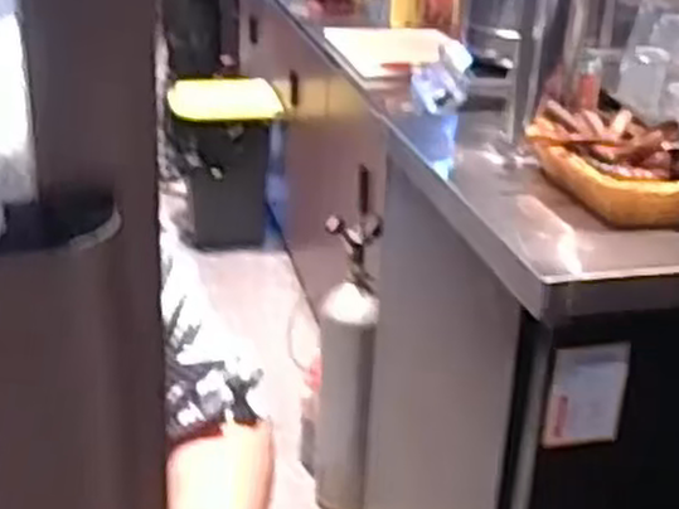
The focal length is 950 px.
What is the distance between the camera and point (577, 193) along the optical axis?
1.26m

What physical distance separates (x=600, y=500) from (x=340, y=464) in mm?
851

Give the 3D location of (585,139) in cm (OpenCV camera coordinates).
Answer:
(34.3, -16.1, 131.6)

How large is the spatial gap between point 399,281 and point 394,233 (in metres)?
0.09

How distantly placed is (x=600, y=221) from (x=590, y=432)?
27.3 cm

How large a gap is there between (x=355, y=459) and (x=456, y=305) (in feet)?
2.46

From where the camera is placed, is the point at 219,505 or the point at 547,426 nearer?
the point at 219,505

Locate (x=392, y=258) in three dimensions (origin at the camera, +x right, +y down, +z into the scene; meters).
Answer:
(0.096, 0.008, 1.721)

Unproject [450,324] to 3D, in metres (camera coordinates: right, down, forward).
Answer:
(0.165, 0.104, 1.409)

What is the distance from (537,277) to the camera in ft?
3.60

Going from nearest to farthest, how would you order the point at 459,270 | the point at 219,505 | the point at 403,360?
the point at 219,505 < the point at 459,270 < the point at 403,360

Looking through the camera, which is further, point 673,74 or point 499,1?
point 499,1

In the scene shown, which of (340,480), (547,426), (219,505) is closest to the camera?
(219,505)

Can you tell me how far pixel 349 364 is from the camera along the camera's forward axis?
77.53 inches

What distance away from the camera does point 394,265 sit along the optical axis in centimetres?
171.1

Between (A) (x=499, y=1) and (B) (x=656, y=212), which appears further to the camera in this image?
(A) (x=499, y=1)

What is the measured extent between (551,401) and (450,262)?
0.29 m

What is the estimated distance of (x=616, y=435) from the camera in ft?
3.99

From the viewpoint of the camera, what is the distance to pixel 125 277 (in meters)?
0.32

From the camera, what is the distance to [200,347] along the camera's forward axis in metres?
2.36

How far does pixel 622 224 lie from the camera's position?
1205 millimetres

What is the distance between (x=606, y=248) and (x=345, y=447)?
0.98m

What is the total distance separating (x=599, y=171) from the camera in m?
1.22
